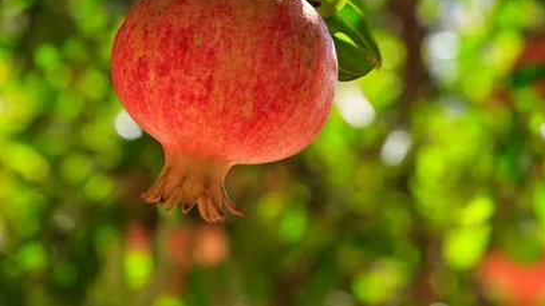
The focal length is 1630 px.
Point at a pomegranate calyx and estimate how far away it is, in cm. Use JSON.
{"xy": [192, 186], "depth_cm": 65.2}
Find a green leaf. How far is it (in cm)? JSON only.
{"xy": [352, 43], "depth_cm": 72.2}
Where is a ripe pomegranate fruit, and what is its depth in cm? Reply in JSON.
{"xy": [221, 80], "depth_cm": 61.2}
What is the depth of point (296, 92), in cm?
62.2
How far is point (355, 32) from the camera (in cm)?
72.2
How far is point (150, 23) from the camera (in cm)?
62.2
